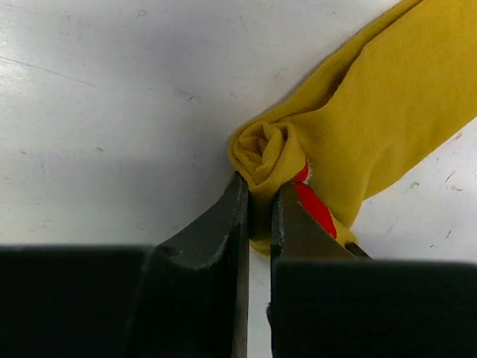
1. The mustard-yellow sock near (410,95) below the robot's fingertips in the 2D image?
No
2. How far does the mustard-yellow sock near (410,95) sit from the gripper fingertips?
About 8.4 cm
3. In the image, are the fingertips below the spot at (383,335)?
No
